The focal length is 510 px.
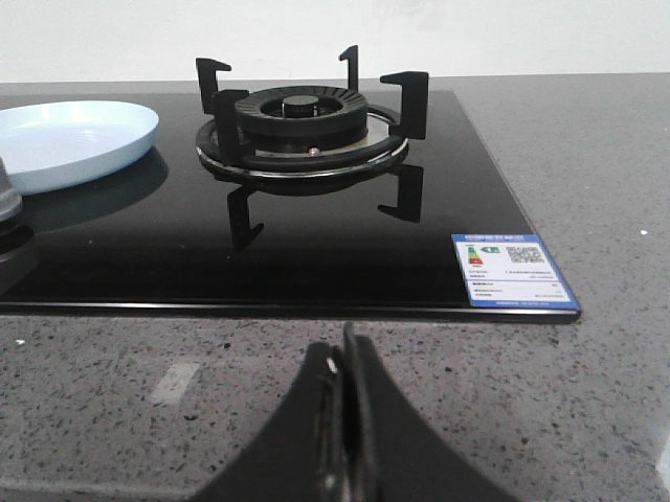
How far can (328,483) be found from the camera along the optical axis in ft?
0.22

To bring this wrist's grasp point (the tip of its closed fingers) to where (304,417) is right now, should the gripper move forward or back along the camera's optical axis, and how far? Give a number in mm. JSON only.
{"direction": "back", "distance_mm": 36}

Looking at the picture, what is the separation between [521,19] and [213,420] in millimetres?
637

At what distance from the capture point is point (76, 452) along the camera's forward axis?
0.581 feet

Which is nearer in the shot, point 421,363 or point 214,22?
point 421,363

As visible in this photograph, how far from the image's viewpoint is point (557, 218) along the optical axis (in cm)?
32.1

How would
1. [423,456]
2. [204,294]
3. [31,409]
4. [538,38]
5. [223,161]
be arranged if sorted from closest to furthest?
1. [423,456]
2. [31,409]
3. [204,294]
4. [223,161]
5. [538,38]

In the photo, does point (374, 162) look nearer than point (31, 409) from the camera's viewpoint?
No

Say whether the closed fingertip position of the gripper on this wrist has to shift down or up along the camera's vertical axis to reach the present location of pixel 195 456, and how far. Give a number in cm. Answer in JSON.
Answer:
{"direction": "down", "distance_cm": 4.1}

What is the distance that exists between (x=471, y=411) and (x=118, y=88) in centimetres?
63.9

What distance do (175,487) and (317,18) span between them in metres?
0.61

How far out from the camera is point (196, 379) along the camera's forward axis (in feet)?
0.68

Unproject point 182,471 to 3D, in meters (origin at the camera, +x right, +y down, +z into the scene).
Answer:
(-0.049, 0.076, 0.170)

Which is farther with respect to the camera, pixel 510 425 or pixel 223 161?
pixel 223 161

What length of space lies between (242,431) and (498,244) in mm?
167

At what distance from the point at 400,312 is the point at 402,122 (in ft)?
0.67

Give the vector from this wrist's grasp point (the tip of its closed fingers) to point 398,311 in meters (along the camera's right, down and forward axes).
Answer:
(0.027, 0.001, 0.115)

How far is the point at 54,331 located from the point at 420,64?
57.7 cm

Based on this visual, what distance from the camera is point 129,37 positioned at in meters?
0.68

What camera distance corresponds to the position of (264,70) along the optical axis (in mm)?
695

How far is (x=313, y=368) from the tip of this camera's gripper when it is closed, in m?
0.02

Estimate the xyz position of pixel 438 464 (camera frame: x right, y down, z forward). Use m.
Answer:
(0.014, 0.030, 0.068)

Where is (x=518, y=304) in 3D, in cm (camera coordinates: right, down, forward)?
(8.4, 2.9, 23.1)

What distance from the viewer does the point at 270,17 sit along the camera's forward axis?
0.66m

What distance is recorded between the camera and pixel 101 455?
0.18 metres

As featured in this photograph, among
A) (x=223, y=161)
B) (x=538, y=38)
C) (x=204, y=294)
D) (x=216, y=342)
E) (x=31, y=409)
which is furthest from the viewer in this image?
(x=538, y=38)

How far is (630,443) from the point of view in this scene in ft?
0.57
